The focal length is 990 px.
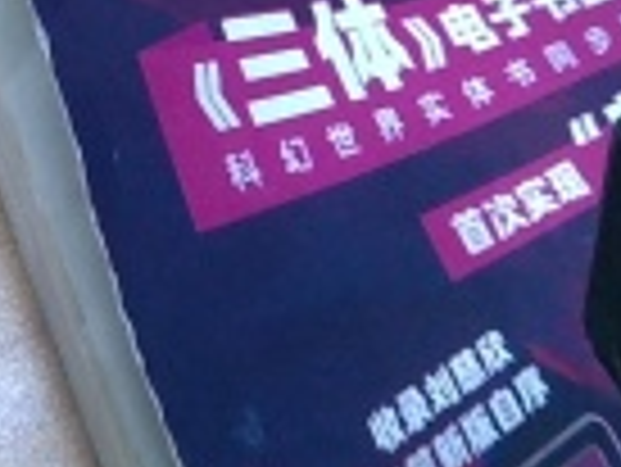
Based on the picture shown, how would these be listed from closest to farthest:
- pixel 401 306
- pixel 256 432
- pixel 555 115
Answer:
pixel 256 432 → pixel 401 306 → pixel 555 115

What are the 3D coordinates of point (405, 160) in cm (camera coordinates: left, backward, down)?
(-1.3, -14.1, -1.0)

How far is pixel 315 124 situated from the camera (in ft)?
0.442

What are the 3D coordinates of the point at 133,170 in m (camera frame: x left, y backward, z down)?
(0.021, -0.112, -0.007)

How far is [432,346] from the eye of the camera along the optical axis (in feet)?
0.423

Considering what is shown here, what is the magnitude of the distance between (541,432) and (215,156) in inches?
2.14

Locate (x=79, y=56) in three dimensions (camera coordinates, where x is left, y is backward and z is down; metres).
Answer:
(0.027, -0.112, -0.021)

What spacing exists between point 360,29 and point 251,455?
7.0cm

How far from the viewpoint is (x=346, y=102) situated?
141mm

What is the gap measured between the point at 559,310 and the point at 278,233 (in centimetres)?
4.3

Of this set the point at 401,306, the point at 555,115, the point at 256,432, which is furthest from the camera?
the point at 555,115

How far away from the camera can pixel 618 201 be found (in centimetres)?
10.1

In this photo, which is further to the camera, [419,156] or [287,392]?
[419,156]

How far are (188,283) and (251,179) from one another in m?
0.019

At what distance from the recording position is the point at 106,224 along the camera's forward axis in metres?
0.105

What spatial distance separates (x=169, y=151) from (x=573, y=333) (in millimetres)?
61

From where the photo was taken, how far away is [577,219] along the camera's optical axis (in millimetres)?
149

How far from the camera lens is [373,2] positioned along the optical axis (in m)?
0.154

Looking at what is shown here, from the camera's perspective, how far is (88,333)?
4.41 inches

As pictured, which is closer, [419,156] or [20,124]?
[20,124]

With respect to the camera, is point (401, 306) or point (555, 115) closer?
point (401, 306)

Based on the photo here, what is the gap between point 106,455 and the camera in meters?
0.116
